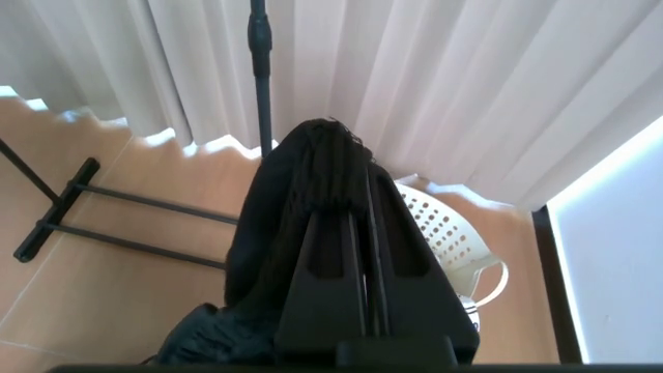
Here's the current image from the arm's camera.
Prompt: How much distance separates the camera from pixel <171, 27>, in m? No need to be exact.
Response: 0.93 m

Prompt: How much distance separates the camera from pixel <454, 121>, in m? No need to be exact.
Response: 1.07 m

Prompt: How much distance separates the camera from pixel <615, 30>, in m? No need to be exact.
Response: 0.76 m

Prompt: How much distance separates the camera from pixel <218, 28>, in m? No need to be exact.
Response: 0.93 m

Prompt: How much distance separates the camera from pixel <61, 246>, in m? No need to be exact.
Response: 1.08 m

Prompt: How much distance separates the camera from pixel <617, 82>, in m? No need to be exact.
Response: 0.85 m

